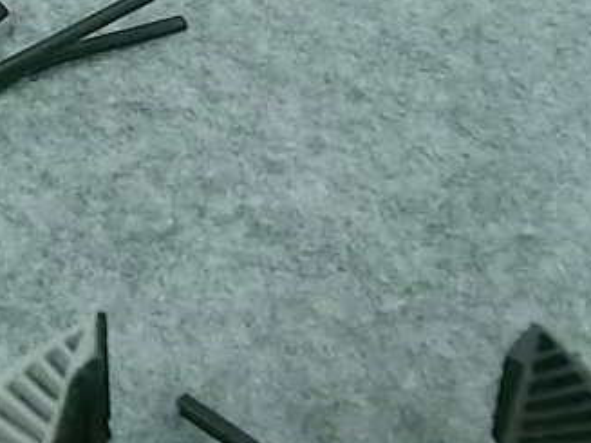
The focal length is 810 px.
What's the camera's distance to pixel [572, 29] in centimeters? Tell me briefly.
The camera is 27.2cm from pixel [572, 29].
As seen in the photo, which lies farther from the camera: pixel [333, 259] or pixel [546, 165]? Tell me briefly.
Pixel [546, 165], I'd say.
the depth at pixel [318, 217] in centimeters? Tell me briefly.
Around 20.3cm.
